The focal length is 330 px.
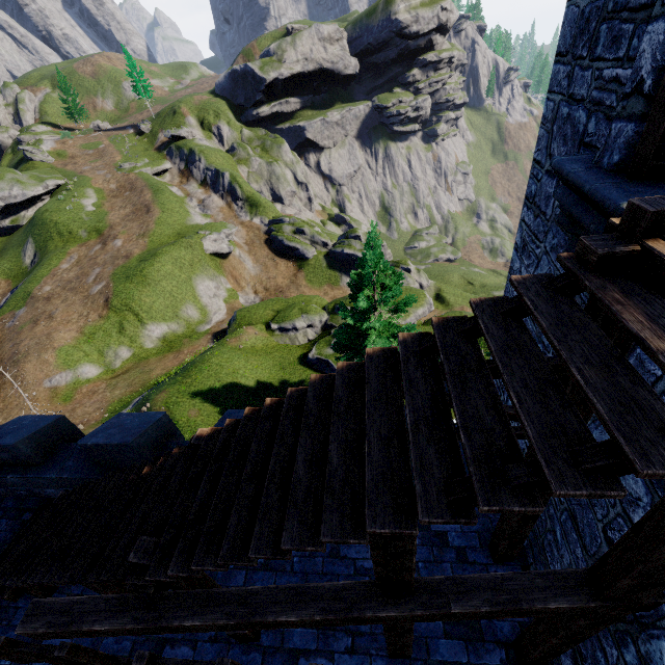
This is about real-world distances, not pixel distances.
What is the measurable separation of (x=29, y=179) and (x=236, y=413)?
6029 cm

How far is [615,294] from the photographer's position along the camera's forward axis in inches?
88.7

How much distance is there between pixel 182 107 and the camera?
60.5 metres

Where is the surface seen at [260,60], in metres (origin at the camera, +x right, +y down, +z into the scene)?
(-12.99, -48.88, 59.81)

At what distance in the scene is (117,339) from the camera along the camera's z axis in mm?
31562

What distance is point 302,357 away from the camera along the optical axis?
28.2 m

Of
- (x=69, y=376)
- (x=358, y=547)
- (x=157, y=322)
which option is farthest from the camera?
(x=157, y=322)

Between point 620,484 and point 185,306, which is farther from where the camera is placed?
point 185,306

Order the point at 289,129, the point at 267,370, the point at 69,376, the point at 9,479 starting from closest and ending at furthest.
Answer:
1. the point at 9,479
2. the point at 267,370
3. the point at 69,376
4. the point at 289,129

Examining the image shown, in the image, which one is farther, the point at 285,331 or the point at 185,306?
the point at 185,306

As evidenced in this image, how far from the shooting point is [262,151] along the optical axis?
60062mm

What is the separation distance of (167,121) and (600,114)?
7404 cm

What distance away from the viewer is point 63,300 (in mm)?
33312

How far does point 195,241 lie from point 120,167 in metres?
25.5

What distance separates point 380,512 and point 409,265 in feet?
142

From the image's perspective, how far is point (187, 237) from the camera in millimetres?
37375

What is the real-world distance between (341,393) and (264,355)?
82.4ft

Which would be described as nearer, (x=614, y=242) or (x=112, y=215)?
(x=614, y=242)

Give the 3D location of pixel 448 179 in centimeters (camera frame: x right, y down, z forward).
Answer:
(2672, -3535, 7669)

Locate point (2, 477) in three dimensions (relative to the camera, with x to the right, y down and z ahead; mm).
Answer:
(-8131, 3573, 8195)

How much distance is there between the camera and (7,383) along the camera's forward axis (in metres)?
27.4

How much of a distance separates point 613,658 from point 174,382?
2487cm

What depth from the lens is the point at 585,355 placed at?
2109 mm
